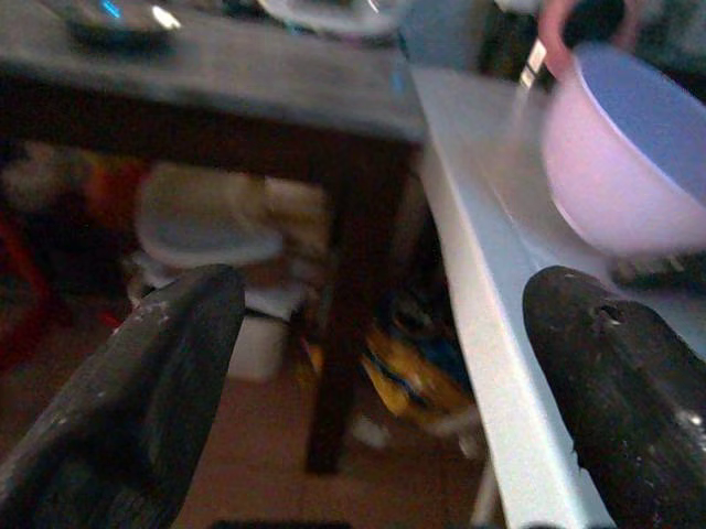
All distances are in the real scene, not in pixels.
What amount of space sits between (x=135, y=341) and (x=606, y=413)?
7.3cm

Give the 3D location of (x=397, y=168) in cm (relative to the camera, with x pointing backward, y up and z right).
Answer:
(-44.7, 9.7, 4.3)

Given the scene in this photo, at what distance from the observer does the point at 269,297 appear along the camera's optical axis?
0.848m

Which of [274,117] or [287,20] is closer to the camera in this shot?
[274,117]

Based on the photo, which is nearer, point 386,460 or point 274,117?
point 274,117

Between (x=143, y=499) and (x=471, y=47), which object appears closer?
(x=143, y=499)

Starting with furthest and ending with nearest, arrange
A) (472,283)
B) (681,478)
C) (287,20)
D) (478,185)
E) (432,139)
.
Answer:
1. (287,20)
2. (432,139)
3. (478,185)
4. (472,283)
5. (681,478)

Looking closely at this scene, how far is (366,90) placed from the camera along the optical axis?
18.68 inches

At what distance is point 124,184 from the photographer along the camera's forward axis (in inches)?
40.09

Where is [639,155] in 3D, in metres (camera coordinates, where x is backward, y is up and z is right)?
(-0.196, 0.048, 0.126)

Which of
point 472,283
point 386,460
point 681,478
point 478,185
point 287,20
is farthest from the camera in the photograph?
point 386,460

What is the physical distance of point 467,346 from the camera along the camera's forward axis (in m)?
0.237

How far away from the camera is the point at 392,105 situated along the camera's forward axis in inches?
17.61

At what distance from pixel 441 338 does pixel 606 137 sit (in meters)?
0.714

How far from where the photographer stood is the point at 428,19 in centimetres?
88.9

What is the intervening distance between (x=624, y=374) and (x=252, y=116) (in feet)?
1.332

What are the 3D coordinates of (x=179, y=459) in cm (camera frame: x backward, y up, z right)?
(-6.8, -2.9, -2.7)

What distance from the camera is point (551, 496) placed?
0.144m

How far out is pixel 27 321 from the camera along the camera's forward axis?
882 millimetres

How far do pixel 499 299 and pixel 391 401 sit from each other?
0.668 metres

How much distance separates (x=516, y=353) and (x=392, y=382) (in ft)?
2.214

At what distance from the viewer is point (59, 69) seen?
394 millimetres

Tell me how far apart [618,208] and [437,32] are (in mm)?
821
